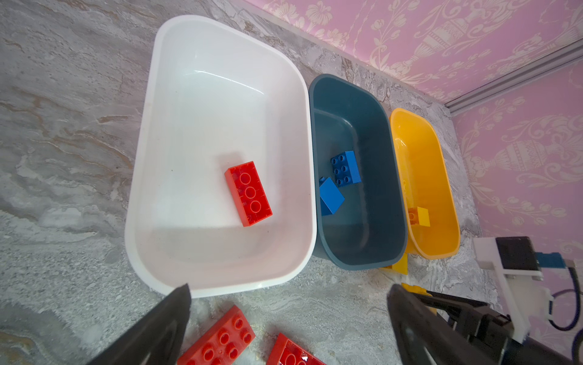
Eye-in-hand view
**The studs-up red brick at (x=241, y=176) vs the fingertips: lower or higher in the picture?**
Higher.

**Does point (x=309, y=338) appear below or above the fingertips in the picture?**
Below.

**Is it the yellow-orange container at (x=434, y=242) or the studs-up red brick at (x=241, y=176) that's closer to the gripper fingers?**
The studs-up red brick.

